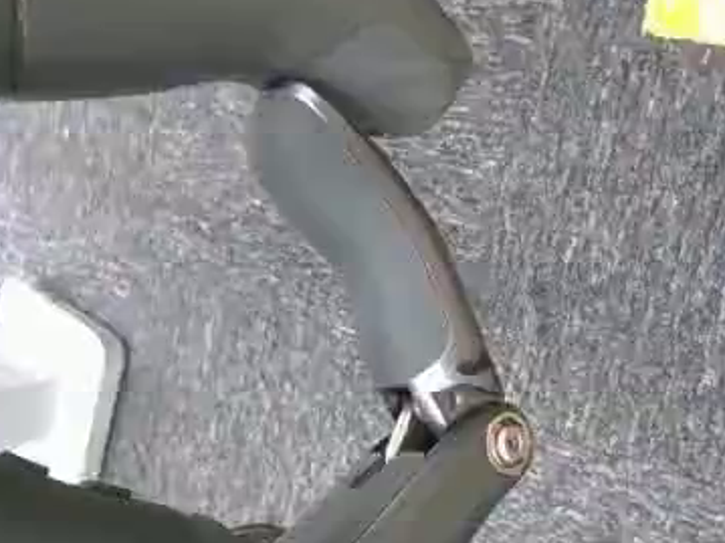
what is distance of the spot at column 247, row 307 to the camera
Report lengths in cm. 91.4 cm
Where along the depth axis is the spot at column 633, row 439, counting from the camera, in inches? 24.4 in
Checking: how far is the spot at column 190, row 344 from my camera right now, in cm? 96.9 cm
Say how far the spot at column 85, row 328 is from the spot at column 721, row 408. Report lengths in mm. 743 mm
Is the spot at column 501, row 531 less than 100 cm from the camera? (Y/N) Y
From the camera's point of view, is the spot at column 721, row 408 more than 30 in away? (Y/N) N
